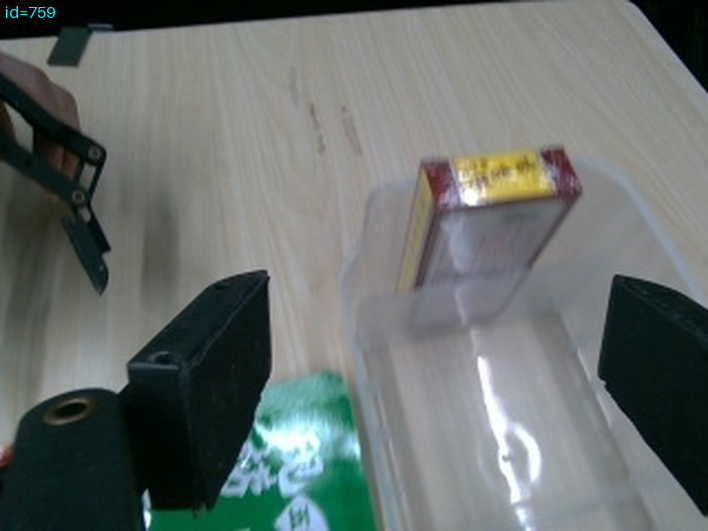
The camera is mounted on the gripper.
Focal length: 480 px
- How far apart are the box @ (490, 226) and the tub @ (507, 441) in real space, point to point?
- 12.9 cm
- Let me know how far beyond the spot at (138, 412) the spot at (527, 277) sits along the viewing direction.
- 16.9 cm
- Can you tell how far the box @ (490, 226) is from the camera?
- 18.6 cm
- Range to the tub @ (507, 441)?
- 25.0 cm
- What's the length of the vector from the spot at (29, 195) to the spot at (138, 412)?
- 31.9 cm
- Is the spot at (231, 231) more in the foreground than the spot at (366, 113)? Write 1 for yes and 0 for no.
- 1
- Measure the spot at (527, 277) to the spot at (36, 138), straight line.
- 24.3 cm
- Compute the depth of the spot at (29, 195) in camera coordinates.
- 32.2 cm
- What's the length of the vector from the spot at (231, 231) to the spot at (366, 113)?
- 14.0 cm
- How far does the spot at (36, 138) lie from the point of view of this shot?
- 23.3 cm
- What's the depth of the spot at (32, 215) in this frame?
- 31.4 cm
